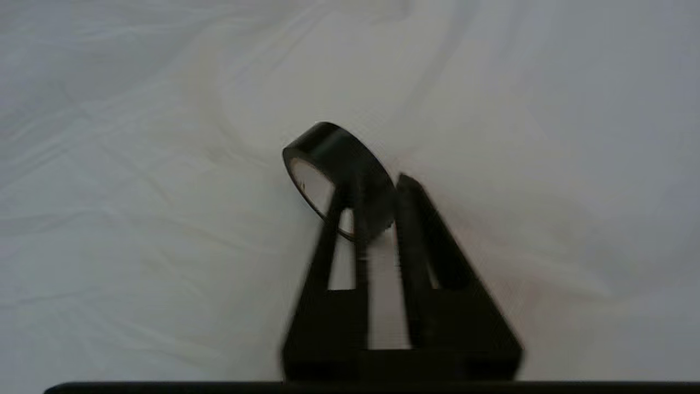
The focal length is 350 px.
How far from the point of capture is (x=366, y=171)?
0.135 m

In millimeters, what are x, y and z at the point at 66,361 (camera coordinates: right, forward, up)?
(-108, 135, -63)

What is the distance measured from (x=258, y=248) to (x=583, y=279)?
142 mm

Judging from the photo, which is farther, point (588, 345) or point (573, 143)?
point (573, 143)

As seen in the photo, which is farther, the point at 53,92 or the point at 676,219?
the point at 53,92

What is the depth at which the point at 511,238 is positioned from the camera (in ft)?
0.517

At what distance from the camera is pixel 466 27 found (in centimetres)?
21.1

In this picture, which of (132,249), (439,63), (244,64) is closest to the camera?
(132,249)

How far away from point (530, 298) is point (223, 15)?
0.321 m

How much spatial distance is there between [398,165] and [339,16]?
0.460 ft

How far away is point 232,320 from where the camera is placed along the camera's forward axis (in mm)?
145

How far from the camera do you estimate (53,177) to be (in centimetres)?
19.1

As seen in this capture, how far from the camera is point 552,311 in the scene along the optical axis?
14.5cm

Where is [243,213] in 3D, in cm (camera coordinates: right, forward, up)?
(-5.2, 17.2, -0.8)

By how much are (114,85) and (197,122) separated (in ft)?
0.316

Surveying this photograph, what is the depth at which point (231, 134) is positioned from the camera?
0.651 feet

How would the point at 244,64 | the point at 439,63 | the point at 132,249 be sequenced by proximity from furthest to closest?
the point at 244,64
the point at 439,63
the point at 132,249

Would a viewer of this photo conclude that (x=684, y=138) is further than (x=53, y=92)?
No

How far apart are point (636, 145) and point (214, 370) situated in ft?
0.692

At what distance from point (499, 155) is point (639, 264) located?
0.244ft

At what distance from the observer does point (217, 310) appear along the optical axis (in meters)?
0.148

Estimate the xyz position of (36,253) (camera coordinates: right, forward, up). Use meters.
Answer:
(-0.142, 0.161, -0.025)

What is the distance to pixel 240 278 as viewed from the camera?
0.510 feet
